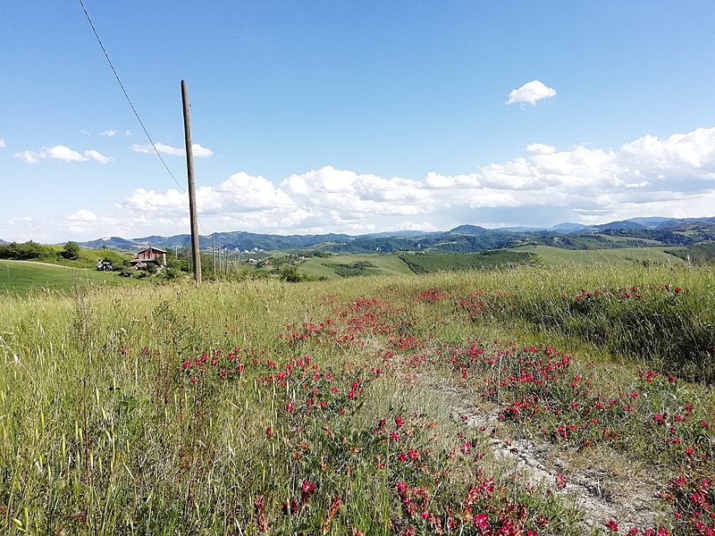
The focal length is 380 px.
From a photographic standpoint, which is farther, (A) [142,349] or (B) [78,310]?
(A) [142,349]

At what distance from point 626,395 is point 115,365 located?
5.49 m

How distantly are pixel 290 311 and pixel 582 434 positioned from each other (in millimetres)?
5813

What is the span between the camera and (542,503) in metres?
2.60

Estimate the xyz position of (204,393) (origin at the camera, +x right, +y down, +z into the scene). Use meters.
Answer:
(-1.32, 1.08, 3.28)

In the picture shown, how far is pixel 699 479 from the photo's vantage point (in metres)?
3.09

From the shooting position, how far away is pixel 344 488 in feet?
7.25

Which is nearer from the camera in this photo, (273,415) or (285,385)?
(273,415)

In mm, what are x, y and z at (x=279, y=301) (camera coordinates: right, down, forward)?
(-1874, 803, 9086)

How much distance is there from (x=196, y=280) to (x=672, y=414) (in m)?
12.8

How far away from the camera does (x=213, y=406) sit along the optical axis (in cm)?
311

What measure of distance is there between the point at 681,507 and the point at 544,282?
7149 millimetres

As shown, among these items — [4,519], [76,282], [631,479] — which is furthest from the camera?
[76,282]

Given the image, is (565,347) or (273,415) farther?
(565,347)

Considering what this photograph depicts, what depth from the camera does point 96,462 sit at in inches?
80.4

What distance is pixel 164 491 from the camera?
1992 millimetres

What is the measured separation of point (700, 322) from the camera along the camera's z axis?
5789 mm

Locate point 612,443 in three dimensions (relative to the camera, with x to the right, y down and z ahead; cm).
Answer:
(249, 171, 370)

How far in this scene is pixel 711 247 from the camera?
38.7 feet

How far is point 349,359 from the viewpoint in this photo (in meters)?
5.12

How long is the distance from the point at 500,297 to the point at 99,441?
8.94m

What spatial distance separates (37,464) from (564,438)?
166 inches

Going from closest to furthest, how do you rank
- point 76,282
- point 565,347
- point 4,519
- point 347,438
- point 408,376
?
point 4,519 < point 347,438 < point 76,282 < point 408,376 < point 565,347
